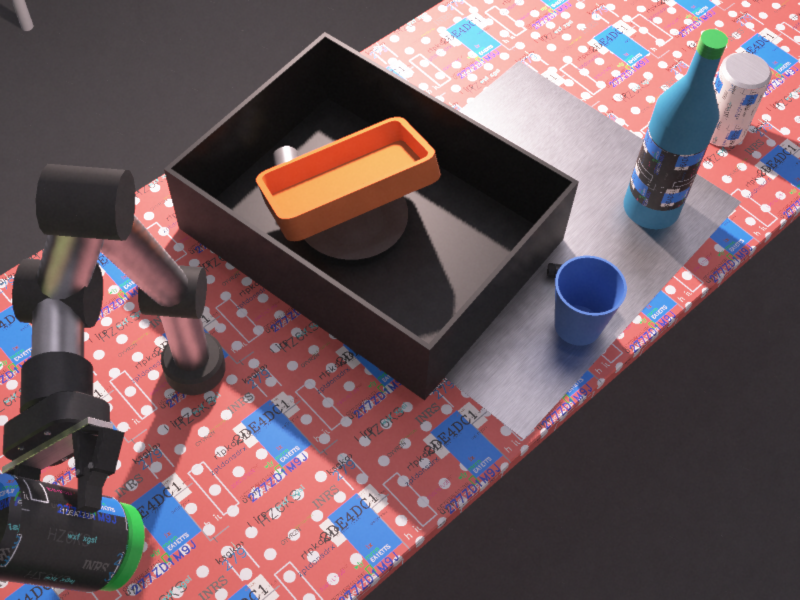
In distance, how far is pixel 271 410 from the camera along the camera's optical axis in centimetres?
124.0

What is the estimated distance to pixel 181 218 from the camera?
1346 mm

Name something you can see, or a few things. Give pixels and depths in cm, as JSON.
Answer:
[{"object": "bottle", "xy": [676, 139], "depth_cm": 125.0}, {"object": "can", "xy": [739, 96], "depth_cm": 138.8}]

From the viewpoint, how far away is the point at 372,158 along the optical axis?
135.5 cm

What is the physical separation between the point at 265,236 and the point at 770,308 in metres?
1.277

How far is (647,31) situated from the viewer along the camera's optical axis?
1594 mm

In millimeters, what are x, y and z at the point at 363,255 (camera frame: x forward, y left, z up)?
(1336, 46, 56)

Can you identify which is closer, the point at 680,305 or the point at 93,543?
the point at 93,543

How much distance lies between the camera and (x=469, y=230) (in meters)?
1.382

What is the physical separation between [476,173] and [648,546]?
2.706ft

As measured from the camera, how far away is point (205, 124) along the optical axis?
7.702ft

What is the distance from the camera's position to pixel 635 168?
135.3 centimetres

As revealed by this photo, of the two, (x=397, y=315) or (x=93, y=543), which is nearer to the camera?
(x=93, y=543)

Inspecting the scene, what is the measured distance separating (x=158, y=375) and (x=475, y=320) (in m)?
0.381

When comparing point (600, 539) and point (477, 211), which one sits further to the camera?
point (600, 539)

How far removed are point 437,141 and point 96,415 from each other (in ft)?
2.341

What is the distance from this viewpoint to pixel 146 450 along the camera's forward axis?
3.965 ft

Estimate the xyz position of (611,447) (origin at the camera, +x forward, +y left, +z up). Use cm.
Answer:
(195.6, -39.0, -27.2)
